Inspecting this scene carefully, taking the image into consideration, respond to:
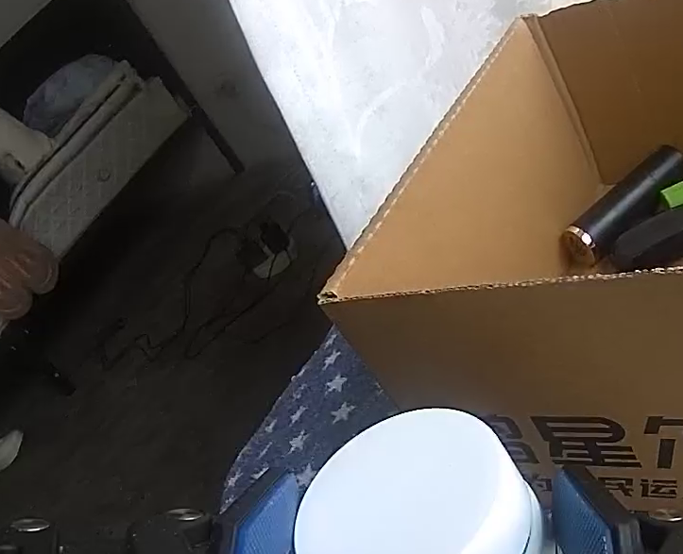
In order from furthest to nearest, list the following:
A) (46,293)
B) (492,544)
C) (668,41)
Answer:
(46,293), (668,41), (492,544)

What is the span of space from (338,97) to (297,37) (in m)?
0.057

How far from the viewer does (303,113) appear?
0.433 meters

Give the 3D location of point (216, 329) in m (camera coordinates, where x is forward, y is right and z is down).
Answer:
(1.603, -0.287, 0.119)

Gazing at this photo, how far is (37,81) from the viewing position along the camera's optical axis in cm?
228.4

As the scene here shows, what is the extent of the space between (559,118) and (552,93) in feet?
0.046

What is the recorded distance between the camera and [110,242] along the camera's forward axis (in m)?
2.224

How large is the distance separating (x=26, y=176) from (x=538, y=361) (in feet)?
6.259

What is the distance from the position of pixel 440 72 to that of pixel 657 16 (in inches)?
11.33

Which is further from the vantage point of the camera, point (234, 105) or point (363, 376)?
point (234, 105)

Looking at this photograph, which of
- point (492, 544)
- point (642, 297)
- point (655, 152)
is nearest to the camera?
point (492, 544)

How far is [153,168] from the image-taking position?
2150 millimetres

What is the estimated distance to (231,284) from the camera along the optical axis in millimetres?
1724

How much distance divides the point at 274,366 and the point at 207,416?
17.1 centimetres

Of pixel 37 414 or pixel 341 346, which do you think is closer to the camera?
pixel 341 346

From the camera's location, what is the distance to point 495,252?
0.289m

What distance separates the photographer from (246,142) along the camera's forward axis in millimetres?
2326

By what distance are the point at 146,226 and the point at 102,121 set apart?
1.495ft

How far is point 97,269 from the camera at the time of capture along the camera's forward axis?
7.241 feet

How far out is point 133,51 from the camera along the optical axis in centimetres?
215.2

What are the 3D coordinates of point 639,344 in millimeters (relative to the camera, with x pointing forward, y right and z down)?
(163, 73, 16)

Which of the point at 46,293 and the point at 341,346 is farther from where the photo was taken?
the point at 46,293

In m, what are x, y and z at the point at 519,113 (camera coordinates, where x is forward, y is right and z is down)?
(0.315, 0.081, -0.077)
